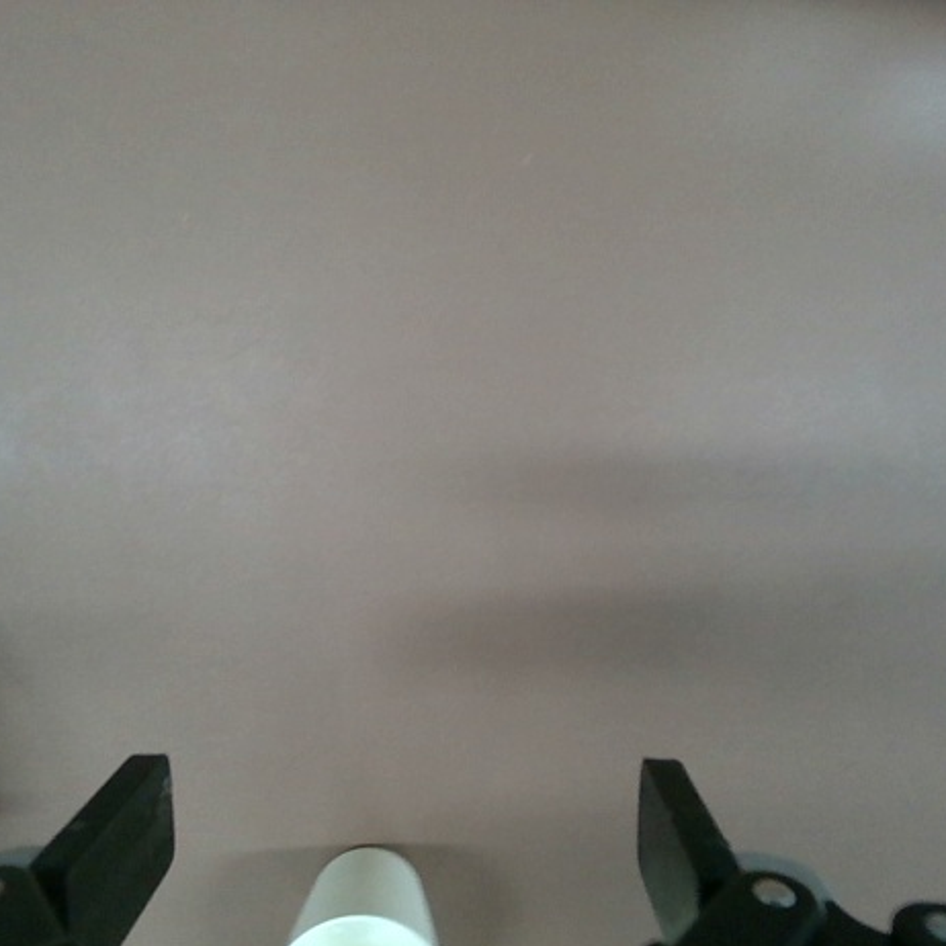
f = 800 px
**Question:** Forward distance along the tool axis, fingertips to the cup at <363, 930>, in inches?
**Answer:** Roughly 6.5 in ahead of the tips.

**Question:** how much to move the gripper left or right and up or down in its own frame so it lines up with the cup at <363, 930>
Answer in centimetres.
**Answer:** Move 3.0 cm left and 13.9 cm down.

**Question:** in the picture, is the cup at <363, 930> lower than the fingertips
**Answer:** Yes.

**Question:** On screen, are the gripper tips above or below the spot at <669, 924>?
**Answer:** The gripper tips appear above the spot at <669, 924> in the picture.

